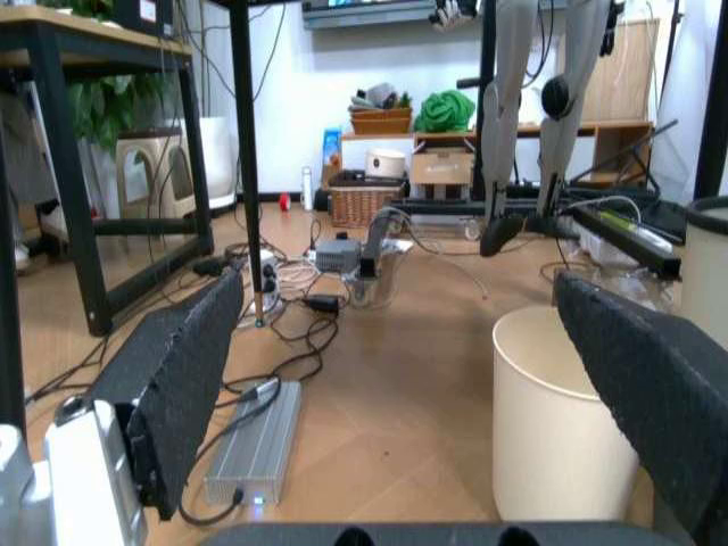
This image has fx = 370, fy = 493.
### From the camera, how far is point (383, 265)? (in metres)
Around 1.674m

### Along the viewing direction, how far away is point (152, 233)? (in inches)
Around 74.4in

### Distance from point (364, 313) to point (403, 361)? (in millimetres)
Around 285mm

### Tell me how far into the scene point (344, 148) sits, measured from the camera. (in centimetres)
Around 240.4cm

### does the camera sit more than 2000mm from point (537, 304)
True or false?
False

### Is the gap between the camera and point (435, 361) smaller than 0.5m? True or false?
False

